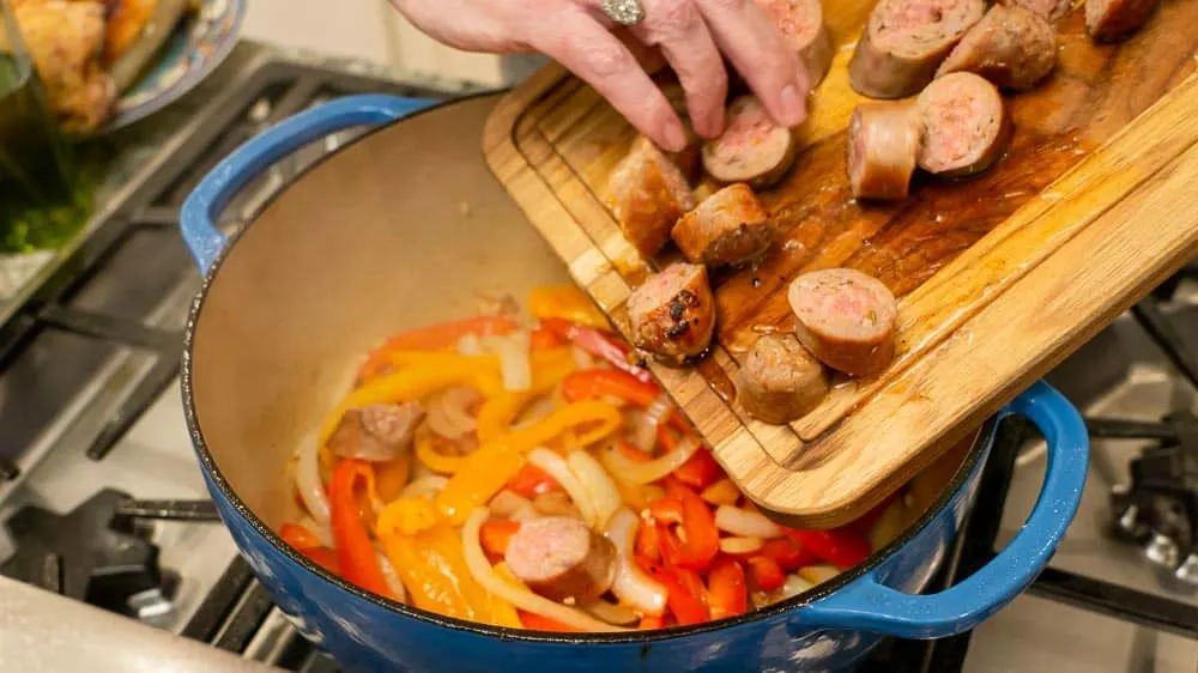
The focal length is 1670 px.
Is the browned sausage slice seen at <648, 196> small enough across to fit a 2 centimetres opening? no
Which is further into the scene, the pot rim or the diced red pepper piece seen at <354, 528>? the diced red pepper piece
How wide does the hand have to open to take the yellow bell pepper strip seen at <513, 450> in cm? 1.3 centimetres
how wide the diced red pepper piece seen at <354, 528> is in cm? 1.2 centimetres
